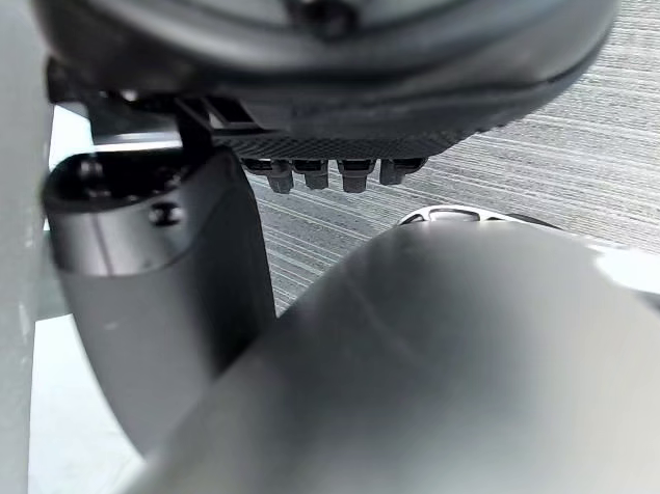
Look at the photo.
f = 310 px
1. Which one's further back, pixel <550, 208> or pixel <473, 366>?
The farther one is pixel <550, 208>.
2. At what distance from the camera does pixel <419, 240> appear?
Approximately 11.0 cm.
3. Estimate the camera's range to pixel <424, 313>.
7.8 cm.
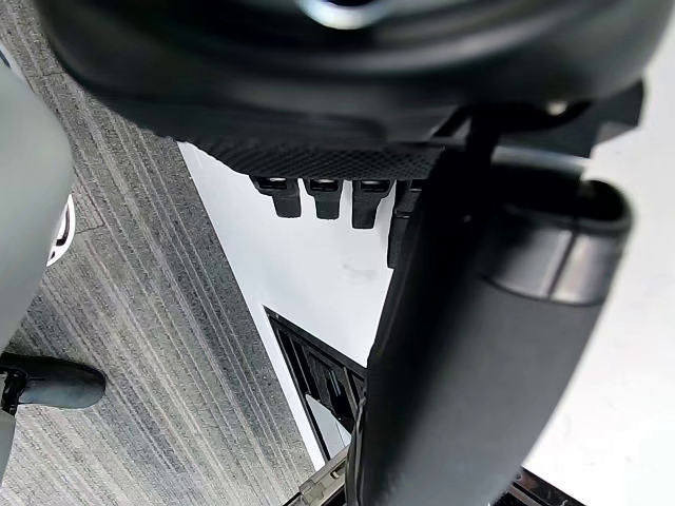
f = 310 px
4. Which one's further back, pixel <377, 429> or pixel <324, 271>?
The farther one is pixel <324, 271>.
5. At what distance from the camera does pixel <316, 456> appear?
Approximately 75.2 cm.
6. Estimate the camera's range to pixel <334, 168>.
8.4 cm.
